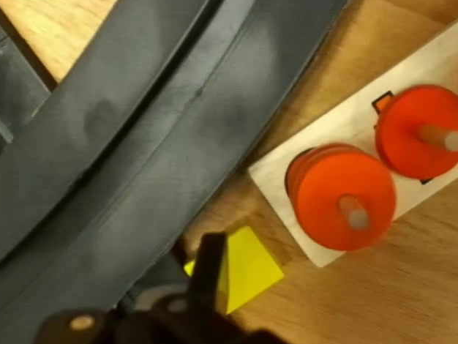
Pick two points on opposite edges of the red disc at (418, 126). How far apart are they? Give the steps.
Physical size ≈ 3.7 cm
Edges: (391, 99), (456, 163)
Size in the image = sqrt((456 - 391)^2 + (163 - 99)^2) = 91 px
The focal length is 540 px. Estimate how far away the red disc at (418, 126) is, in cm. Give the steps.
Depth = focal length * physical size / size in the image = 540 * 3.7 / 91 = 22.0 cm
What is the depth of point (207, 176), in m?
0.18
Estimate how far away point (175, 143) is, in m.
0.18
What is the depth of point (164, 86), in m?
0.18
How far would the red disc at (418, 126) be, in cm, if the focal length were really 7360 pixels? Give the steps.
Depth = focal length * physical size / size in the image = 7360 * 3.7 / 91 = 299.3 cm
